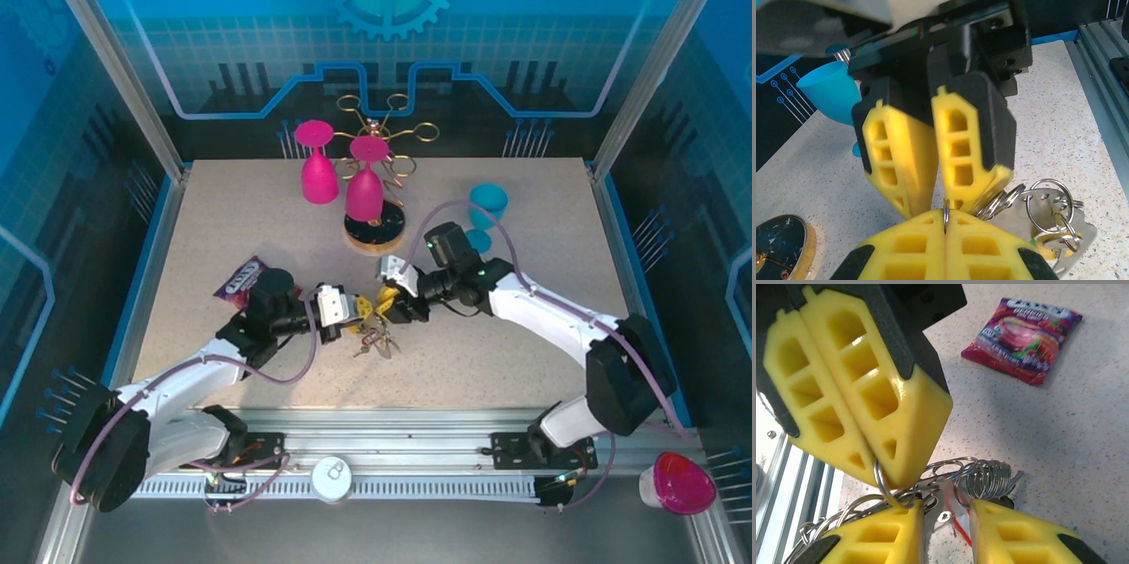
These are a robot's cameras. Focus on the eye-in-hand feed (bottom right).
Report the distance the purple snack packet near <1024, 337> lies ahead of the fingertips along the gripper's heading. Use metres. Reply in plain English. Projected onto the approach axis, the distance from the fingertips to the purple snack packet near <1024, 337> comes to 0.281 metres.
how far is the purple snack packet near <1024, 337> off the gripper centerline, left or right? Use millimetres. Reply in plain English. The left/right gap between the gripper fingers and the purple snack packet near <1024, 337> measures 114 millimetres to the right.
